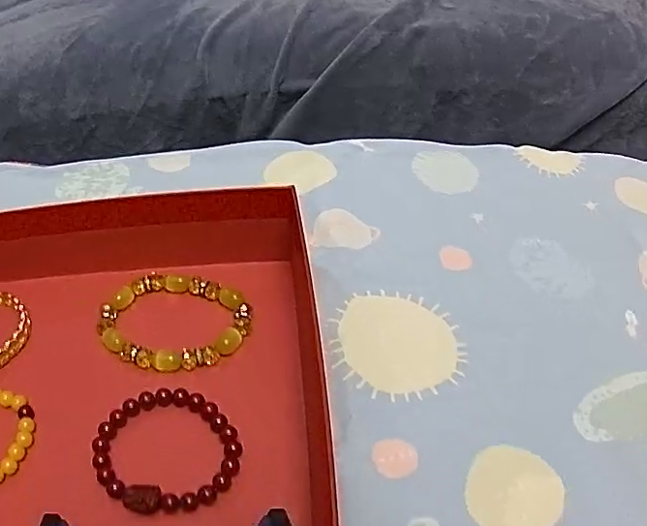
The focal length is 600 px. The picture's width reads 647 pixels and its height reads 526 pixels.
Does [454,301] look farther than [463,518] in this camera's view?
Yes

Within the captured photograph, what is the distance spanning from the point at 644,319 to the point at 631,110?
71.1cm

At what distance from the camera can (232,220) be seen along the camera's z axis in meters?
0.309

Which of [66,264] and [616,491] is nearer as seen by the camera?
[616,491]

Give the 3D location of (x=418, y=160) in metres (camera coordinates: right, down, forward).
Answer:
(0.069, -0.073, 0.419)

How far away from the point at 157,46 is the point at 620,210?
0.618m

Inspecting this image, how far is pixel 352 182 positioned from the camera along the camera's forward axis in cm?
39.1

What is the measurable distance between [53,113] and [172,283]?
0.578 m

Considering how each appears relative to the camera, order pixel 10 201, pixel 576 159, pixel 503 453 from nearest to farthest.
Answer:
pixel 503 453 < pixel 10 201 < pixel 576 159

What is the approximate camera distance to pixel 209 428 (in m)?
0.251

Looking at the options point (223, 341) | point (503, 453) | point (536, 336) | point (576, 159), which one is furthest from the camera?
point (576, 159)

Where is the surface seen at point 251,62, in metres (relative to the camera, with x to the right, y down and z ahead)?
(-0.084, -0.275, 0.787)

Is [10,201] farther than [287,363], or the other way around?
[10,201]

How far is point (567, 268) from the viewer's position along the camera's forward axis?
0.347 meters

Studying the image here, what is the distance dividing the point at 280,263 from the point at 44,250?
0.130 meters

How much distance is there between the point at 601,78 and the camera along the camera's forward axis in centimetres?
85.5

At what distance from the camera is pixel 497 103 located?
854 mm

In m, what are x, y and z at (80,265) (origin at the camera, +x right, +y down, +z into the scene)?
(-0.133, -0.001, 0.315)

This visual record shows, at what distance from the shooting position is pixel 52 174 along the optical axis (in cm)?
39.7

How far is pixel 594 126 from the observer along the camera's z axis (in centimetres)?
88.7

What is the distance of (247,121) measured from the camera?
0.826m

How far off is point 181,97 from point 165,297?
54.8 cm

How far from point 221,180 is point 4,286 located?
0.155 meters
